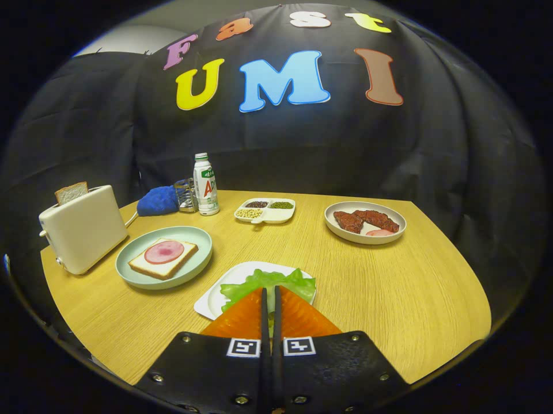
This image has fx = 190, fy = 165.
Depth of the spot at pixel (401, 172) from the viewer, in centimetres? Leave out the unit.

53.6

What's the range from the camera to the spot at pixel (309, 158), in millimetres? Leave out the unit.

627

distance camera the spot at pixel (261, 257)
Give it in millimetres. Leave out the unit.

332

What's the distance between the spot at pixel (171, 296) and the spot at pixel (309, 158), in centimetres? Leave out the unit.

59.8

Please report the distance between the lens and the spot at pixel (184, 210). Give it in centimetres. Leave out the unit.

56.0

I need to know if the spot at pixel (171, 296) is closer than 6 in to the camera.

No.

